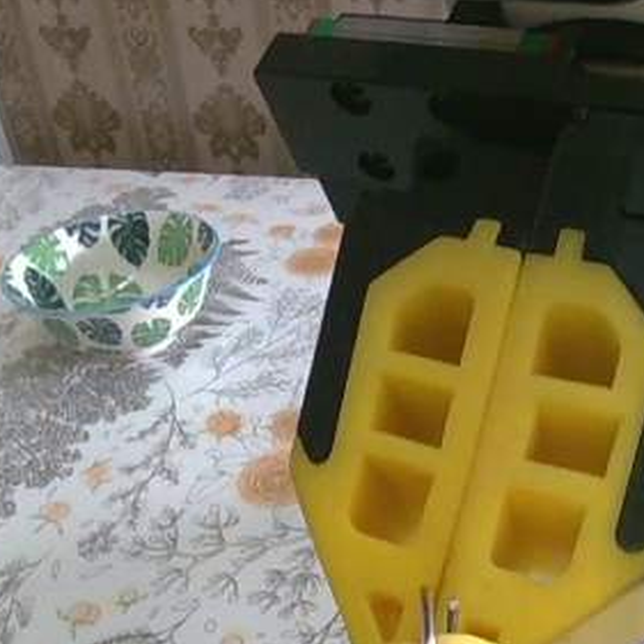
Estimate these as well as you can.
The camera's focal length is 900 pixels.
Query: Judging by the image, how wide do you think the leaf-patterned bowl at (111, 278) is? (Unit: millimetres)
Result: 119 mm
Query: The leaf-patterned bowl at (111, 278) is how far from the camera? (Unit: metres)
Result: 0.56 m
